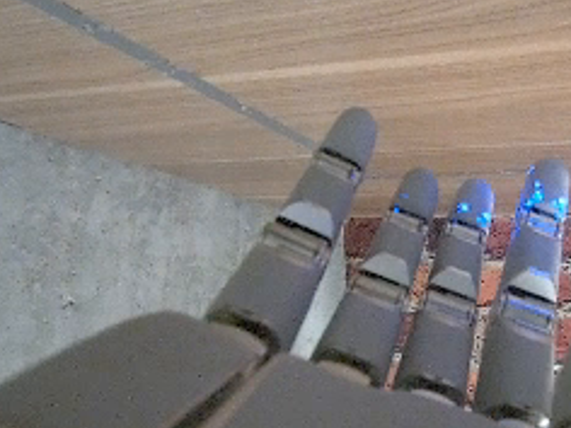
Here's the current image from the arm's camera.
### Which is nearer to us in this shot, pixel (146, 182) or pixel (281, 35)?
I'd say pixel (281, 35).

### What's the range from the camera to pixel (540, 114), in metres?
Approximately 0.365 m.

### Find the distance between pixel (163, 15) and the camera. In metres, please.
It's roughly 0.317 m from the lens.

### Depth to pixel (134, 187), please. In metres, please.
I'd estimate 0.664 m.

